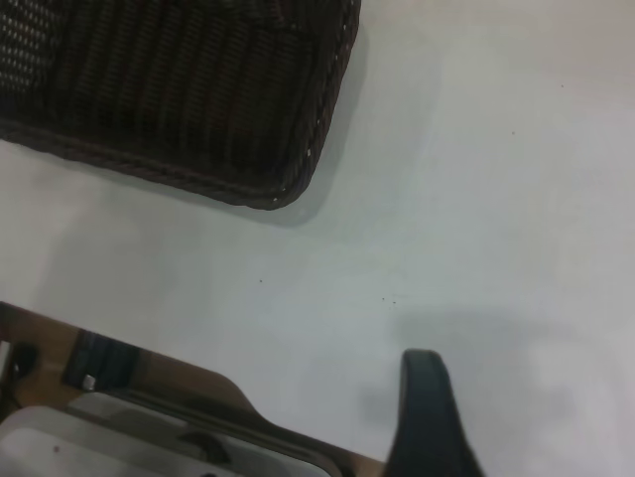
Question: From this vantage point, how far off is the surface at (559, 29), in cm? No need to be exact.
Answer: Approximately 53 centimeters.

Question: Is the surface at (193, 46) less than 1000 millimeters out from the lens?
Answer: Yes.

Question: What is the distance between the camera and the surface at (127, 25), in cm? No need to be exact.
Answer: Approximately 55 centimeters.

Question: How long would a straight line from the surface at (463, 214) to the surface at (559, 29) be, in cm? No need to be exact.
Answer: Approximately 18 centimeters.

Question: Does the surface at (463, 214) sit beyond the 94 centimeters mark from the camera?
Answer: No.

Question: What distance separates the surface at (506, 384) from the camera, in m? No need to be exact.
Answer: Approximately 0.50 meters.

